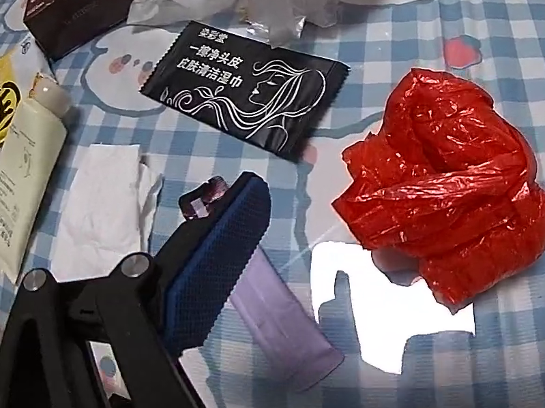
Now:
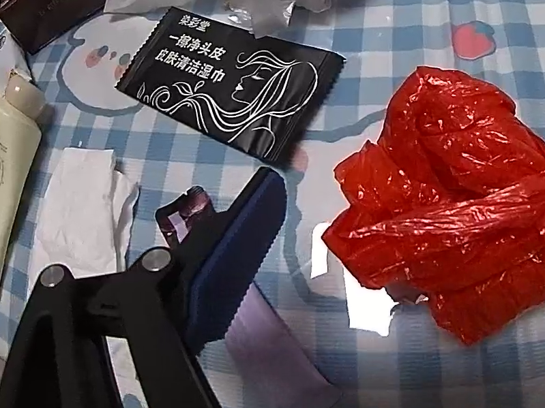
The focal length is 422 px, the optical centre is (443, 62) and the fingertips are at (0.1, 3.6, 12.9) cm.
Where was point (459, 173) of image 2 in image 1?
[445, 152]
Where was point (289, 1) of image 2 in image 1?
[301, 17]
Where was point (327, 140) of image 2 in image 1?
[333, 137]
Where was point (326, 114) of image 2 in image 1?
[333, 114]
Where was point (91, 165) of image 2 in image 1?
[117, 158]
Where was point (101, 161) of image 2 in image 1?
[128, 154]
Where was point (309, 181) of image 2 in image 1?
[317, 171]
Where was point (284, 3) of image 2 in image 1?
[296, 19]
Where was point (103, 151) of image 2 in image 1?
[129, 146]
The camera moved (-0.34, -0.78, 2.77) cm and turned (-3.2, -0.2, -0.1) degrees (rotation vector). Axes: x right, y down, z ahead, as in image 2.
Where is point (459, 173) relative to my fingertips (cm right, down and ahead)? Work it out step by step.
Same point in image 1: (445, 152)
Lens distortion: small
Corrected for the turn = (445, 152) rotated by (3.2, 0.2, 0.1) degrees = (446, 128)
Parallax in y = 128 - 173 = -45 px
Pixels from centre = 128 - 62 = 66 px
Depth = (focal length * move down - pixels from centre * move ahead) / parallax = (422 * (-0.78) - 66 * 2.77) / (-45) = (-329.16 - 182.82) / (-45) = -511.98 / (-45) = 11.4 cm
Right of the camera = (x - centre x) * depth / focal length = (459 - 443) * 11.4 / 422 = 0.4 cm
Down from the camera = (y - centre y) * depth / focal length = (173 - 62) * 11.4 / 422 = 3.0 cm
Offset = (right, down, depth) - fingertips = (0.4, 3.0, 11.4) - (0.1, 3.6, 12.9) = (0.3, -0.6, -1.5) cm
Would closing now pinch that exact spot? yes
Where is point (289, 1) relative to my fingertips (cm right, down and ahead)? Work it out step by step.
Same point in image 1: (301, 17)
Lens distortion: small
Corrected for the turn = (301, 17) rotated by (3.2, 0.2, 0.1) degrees = (302, -7)
Parallax in x = 302 - 289 = 13 px
Pixels from centre = 302 - 443 = -141 px
Depth = (focal length * move right - pixels from centre * move ahead) / parallax = (422 * (-0.34) - (-141) * 2.77) / 13 = (-143.48 - (-390.57)) / 13 = 247.09 / 13 = 19.0 cm
Right of the camera ≈ -7.3 cm
Down from the camera ≈ -2.9 cm
Offset = (right, down, depth) - fingertips = (-7.3, -2.9, 19.0) - (0.1, 3.6, 12.9) = (-7.4, -6.5, 6.1) cm
Would closing now pinch that exact spot? no
